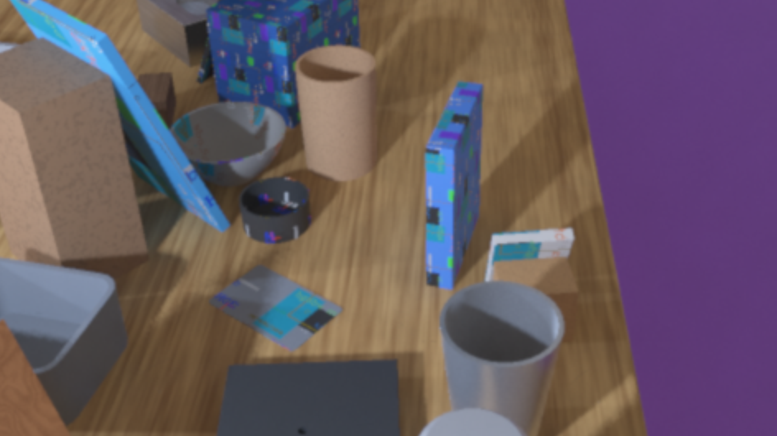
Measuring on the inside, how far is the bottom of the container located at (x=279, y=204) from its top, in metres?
0.023 m
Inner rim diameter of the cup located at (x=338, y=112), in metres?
0.061 m
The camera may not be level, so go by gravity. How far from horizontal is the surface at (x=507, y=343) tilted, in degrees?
84°
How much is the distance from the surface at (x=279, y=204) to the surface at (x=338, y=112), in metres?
0.091 m
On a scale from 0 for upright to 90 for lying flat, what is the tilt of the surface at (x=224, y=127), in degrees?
33°
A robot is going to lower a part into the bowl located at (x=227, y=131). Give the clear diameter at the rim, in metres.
0.093 m
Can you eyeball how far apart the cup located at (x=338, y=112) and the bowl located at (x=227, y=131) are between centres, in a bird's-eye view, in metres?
0.096 m
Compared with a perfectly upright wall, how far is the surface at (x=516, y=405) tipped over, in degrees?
6°
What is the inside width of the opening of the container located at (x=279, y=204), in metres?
0.053 m
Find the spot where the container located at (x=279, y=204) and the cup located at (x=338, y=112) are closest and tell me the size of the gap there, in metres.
0.041 m
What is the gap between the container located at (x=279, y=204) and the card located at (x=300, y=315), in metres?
0.027 m
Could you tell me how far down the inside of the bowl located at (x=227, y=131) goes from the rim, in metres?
0.041 m
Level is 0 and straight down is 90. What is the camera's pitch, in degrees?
37°
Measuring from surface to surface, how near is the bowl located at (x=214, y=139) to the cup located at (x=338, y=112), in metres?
0.014 m
